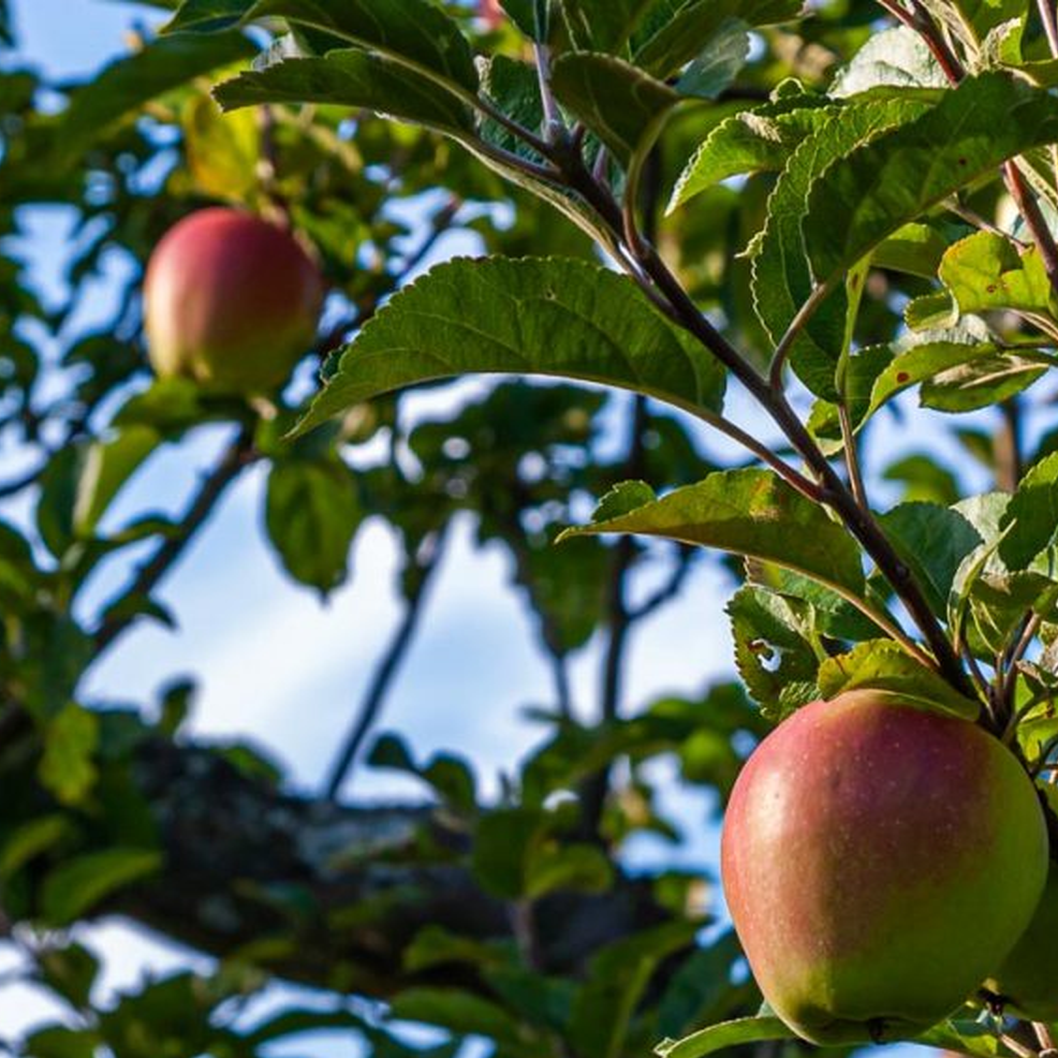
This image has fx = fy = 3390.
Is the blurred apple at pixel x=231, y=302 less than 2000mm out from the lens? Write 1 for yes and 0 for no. 1
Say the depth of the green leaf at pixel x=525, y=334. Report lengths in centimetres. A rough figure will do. Depth: 76cm.
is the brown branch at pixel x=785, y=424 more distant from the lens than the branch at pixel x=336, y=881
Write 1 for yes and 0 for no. 0
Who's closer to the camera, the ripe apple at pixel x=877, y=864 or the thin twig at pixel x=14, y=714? Looks like the ripe apple.
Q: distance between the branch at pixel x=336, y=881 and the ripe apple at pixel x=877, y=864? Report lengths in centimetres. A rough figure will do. Around 82cm, point to point.
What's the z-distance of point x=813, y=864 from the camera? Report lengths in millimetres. That's 768mm.
